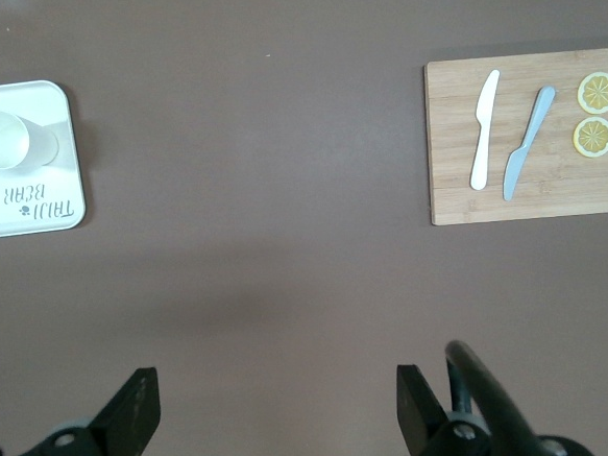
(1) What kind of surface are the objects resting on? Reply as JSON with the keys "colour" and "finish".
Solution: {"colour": "greyish brown", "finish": "smooth, slightly shiny"}
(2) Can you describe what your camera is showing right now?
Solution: A greyish-brown surface holds a white tray with a white cup on the left and a wooden board with two knives and two citrus slices on the right, with black gripper parts at the bottom.
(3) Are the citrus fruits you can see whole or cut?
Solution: Cut, with the flesh showing
(4) Depth to the point at (388,335), please.
Solution: Close to 63.4 centimetres.
